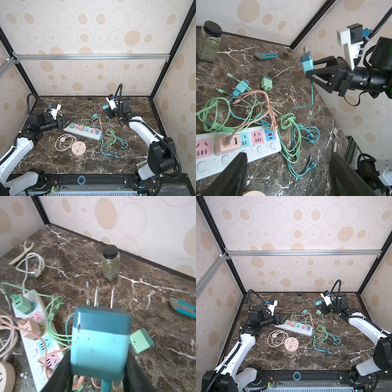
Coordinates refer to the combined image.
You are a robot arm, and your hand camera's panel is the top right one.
Prompt: Checking alignment with the loose green plug at <266, 82>: does the arm go left or right?
Response: The answer is left.

Prompt: Looking down the gripper's axis, how far ahead of the tips is the loose blue plug at <241, 87>?
Response: Close to 26.2 cm.

Prompt: Is the loose blue plug at <241, 87> located at the right of the gripper, in this picture?
Response: No.

Prompt: Is the gripper going to be short of the loose green plug at <266, 82> even after moving 20 cm in the direction it points?
Response: Yes.

Prompt: Which way to the pink plug at <227, 143> from the tool tip, left or right?
Response: The pink plug at <227, 143>? left.

